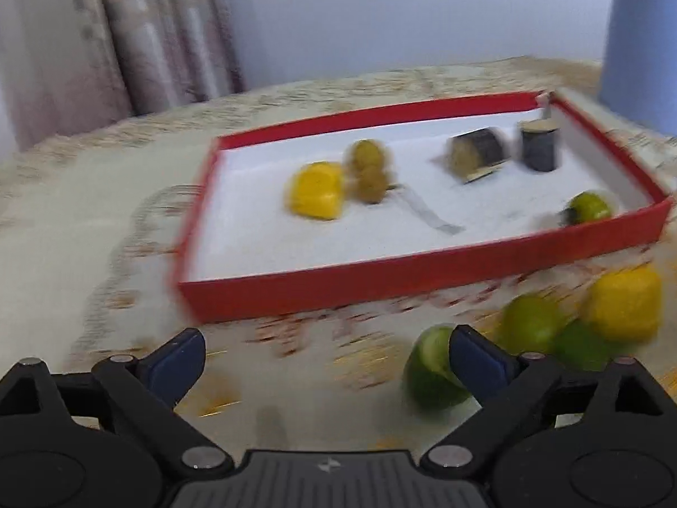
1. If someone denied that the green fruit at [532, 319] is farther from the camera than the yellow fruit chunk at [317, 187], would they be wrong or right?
right
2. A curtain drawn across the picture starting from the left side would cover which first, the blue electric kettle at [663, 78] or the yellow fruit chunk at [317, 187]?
the yellow fruit chunk
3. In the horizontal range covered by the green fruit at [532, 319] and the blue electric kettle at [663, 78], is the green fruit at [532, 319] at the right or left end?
left
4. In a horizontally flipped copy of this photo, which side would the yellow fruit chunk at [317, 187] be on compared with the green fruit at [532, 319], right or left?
right
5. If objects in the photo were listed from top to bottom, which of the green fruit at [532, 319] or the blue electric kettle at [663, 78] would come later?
the green fruit
